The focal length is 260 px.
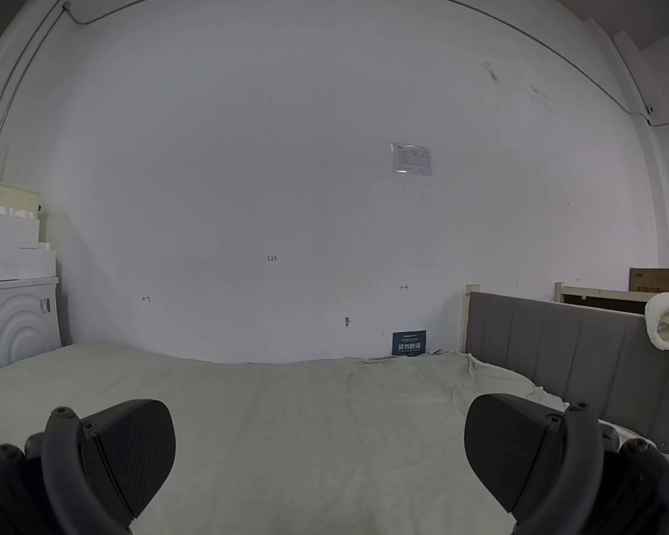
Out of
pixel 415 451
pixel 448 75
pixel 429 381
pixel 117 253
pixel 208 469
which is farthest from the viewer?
pixel 448 75

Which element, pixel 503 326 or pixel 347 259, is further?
pixel 347 259

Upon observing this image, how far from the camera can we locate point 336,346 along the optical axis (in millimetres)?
1180

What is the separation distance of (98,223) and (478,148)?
85.29 inches

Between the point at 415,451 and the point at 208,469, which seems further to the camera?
the point at 415,451

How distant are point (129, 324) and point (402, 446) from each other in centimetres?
132.2

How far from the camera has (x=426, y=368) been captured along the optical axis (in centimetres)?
98.0

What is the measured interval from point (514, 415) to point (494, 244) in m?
1.489

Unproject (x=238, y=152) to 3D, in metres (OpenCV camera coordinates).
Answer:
(-0.454, -0.551, 1.121)

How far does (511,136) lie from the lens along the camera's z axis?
131.5 cm

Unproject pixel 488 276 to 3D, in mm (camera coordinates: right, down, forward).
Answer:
(837, 48, 1281)

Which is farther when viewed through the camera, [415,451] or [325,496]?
[415,451]

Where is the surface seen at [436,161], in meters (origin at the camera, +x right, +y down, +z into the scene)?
(0.535, -0.551, 1.245)

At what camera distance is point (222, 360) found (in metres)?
1.110

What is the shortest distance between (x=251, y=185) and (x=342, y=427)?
3.398ft

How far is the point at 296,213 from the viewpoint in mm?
1158

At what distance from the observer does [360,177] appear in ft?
3.921

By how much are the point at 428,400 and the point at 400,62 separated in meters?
1.699

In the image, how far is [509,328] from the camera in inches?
33.27

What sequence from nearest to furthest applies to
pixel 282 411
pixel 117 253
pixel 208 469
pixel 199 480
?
pixel 199 480 → pixel 208 469 → pixel 282 411 → pixel 117 253

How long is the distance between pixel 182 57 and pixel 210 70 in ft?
0.906

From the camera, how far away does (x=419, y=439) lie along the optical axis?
0.533 m

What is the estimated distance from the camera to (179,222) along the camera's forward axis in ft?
3.572
